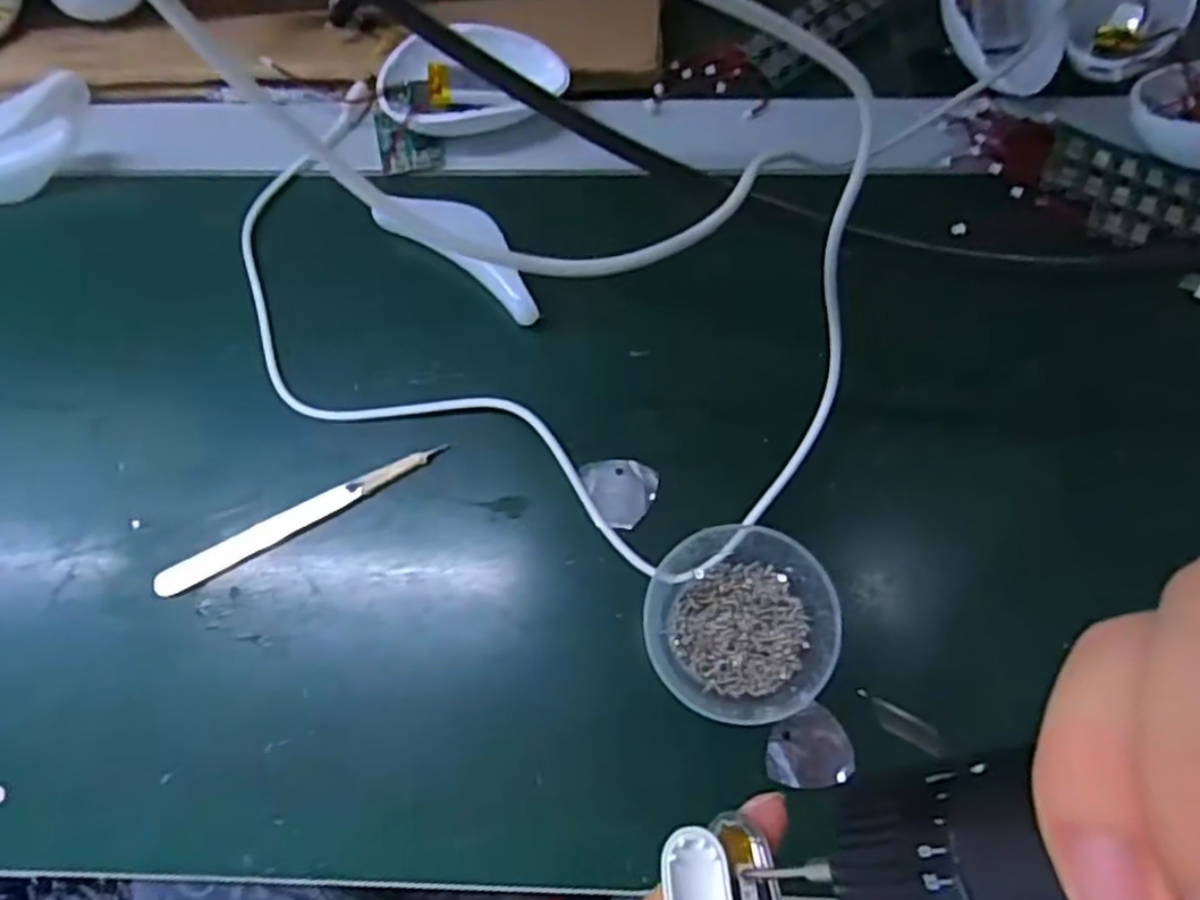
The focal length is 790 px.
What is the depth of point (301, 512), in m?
0.324
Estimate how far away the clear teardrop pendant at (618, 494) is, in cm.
32.5
